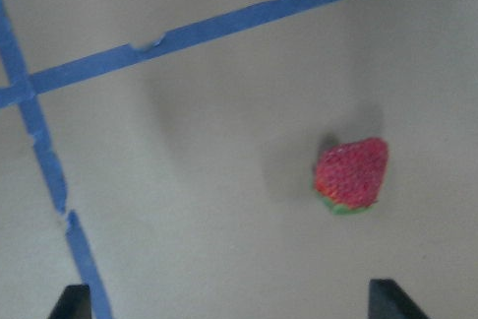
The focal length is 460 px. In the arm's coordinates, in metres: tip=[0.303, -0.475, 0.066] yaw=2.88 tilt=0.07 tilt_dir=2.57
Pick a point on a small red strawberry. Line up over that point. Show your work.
Small red strawberry: at (351, 168)
Going straight down, the gripper lands at: (207, 223)
Gap right in the image: about 0.063 m
Gap up in the image: about 0.032 m
Image right, in the arm's axes = (cos(yaw), sin(yaw)) = (cos(2.88), sin(2.88)) = (-0.966, 0.259)
Image up, in the arm's axes = (-sin(yaw), cos(yaw)) = (-0.259, -0.966)
Move = gap right * image right + gap up * image up = 0.063 * (-0.966, 0.259) + 0.032 * (-0.259, -0.966) = (-0.069, -0.015) m
New position = tip + move = (0.303, -0.475) + (-0.069, -0.015) = (0.234, -0.490) m
Length of the move = sqrt((-0.069)^2 + (-0.015)^2) = 0.071 m
Lined up to begin with (within 0.02 m)? 0.071 >= 0.02, so no
